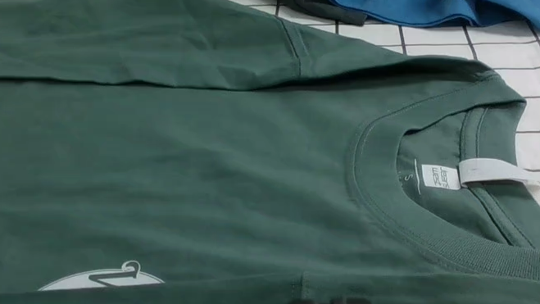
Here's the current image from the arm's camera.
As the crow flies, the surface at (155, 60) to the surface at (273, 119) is 4.3 inches.
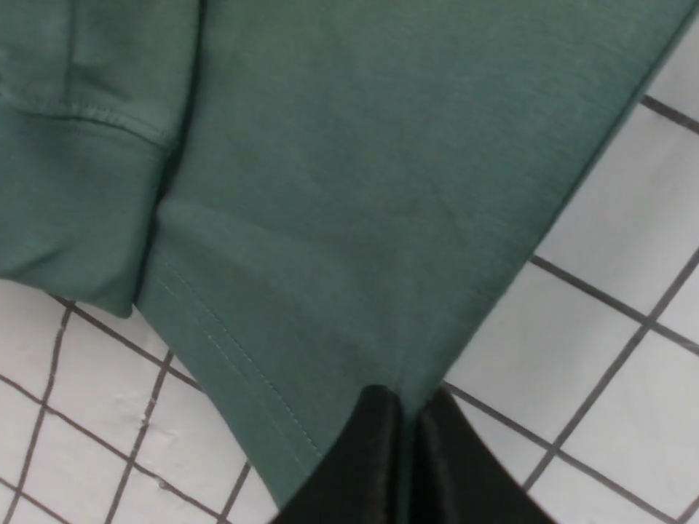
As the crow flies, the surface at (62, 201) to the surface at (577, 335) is 6.2 inches.
